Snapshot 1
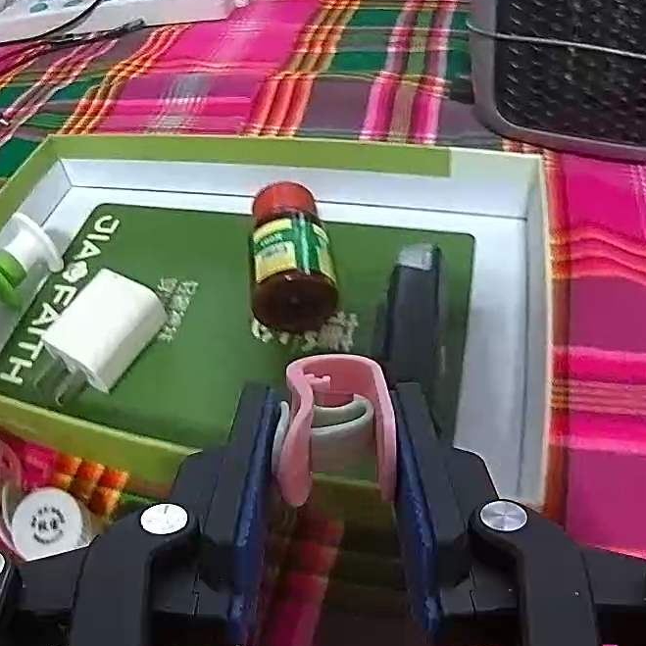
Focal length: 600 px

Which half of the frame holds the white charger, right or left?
left
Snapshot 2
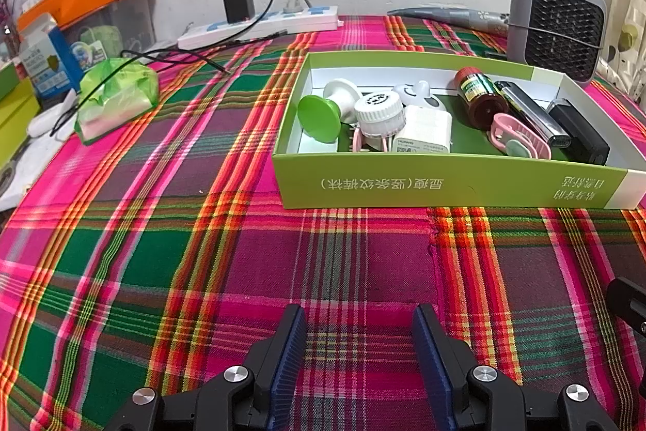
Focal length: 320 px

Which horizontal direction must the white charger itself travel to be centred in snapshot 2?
left
